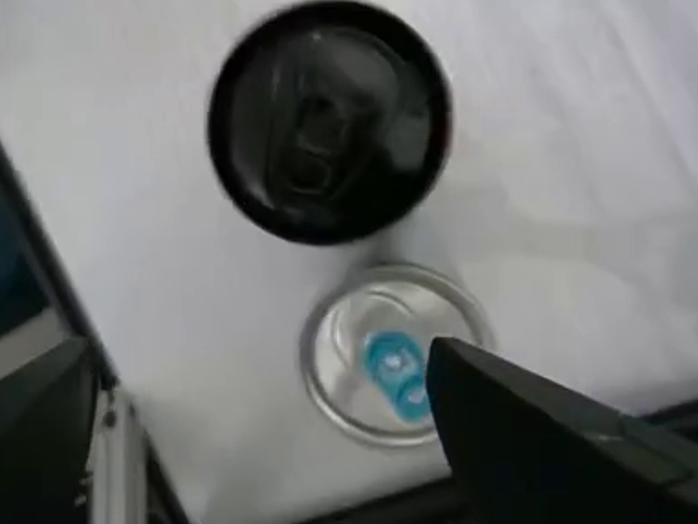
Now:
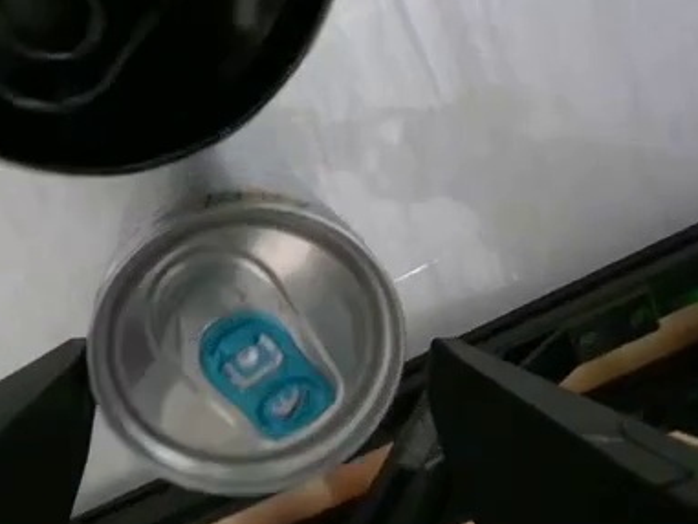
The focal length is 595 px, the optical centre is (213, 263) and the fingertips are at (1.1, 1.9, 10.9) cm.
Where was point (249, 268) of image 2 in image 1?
[399, 307]
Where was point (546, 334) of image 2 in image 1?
out of view
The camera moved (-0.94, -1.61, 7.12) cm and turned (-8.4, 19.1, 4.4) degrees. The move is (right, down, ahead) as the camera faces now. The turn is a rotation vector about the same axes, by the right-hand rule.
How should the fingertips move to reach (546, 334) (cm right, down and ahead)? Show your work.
Same point in image 1: out of view, so can't triangulate
Estimated depth ≈ 23.8 cm
Right of the camera ≈ 13.5 cm
Down from the camera ≈ 2.9 cm
Offset = (right, down, depth) - fingertips = (13.5, 2.9, 23.8) - (1.1, 1.9, 10.9) = (12.4, 1.0, 12.9) cm
Between the fingers? no
